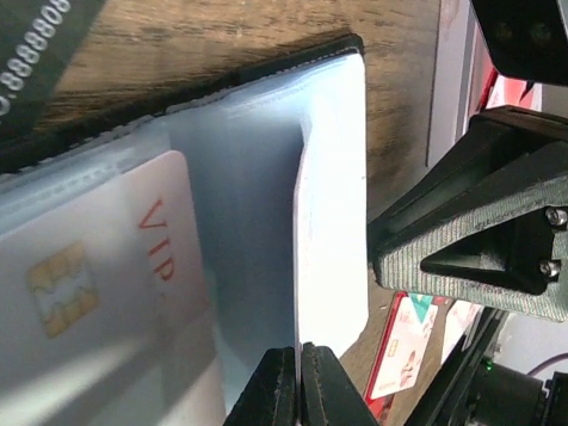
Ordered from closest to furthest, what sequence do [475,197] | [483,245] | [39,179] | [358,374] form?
[39,179]
[475,197]
[483,245]
[358,374]

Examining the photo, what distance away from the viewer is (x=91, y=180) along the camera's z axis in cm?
6.8

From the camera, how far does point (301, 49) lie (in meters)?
0.120

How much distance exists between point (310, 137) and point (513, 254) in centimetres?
10.6

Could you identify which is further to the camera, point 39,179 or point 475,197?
point 475,197

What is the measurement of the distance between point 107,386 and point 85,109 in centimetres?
4.5

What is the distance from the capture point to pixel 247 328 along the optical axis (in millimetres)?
118

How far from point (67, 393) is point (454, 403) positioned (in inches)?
16.27

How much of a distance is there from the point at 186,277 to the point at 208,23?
0.050 metres

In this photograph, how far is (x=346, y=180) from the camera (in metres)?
0.144

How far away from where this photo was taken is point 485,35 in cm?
18.0

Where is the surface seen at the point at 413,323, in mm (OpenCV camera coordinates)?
(74, 63, 265)

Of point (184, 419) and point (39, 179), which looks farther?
point (184, 419)

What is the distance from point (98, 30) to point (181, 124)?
0.070ft

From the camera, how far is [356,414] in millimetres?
64

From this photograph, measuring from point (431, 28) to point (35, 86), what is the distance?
6.54 inches

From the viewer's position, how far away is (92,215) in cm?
6.7

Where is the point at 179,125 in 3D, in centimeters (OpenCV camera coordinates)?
(-2.0, -1.6, 8.8)

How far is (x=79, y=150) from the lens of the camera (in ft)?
0.236

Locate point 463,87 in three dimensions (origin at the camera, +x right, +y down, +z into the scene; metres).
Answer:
(0.094, -0.066, 0.240)

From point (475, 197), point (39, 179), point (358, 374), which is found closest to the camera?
point (39, 179)

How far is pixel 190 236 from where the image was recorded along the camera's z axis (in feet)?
0.289

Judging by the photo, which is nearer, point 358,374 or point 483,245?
point 483,245
